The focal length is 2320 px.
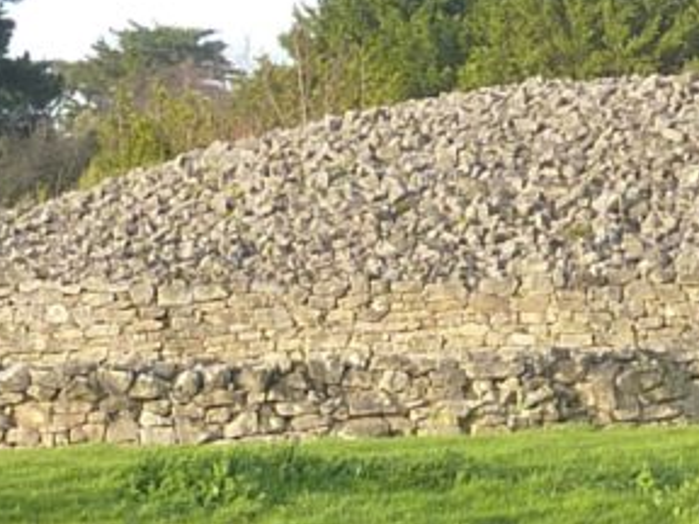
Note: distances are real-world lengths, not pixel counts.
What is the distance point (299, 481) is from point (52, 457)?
1450mm

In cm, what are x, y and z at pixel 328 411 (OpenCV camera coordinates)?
(-11, 82, 1296)

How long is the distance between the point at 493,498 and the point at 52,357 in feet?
30.0

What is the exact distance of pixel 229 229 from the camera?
18499mm

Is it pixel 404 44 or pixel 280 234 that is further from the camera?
pixel 404 44

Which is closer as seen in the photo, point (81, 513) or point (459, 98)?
point (81, 513)

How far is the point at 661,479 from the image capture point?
8.45 m

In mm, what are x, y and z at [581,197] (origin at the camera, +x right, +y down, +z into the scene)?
(1800, -500, 18016)

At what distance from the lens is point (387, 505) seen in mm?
8057

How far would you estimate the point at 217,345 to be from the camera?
16594 mm

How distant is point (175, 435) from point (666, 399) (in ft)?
9.13

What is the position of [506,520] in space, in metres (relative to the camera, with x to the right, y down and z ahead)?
(0.53, 0.88, 7.90)

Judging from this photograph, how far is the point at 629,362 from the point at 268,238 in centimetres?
531

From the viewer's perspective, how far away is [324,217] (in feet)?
60.4

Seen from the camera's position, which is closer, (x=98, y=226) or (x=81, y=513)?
(x=81, y=513)

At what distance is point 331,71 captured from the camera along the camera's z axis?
3450 cm

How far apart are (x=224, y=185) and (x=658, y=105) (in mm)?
3845

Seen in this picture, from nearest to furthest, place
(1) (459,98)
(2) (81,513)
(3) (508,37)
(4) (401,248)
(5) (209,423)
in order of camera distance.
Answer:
1. (2) (81,513)
2. (5) (209,423)
3. (4) (401,248)
4. (1) (459,98)
5. (3) (508,37)

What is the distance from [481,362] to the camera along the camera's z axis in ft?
42.9

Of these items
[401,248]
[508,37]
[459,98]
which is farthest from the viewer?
[508,37]

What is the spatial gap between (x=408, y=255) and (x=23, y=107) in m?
24.4

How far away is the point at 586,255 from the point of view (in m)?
16.4

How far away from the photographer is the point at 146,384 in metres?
12.9
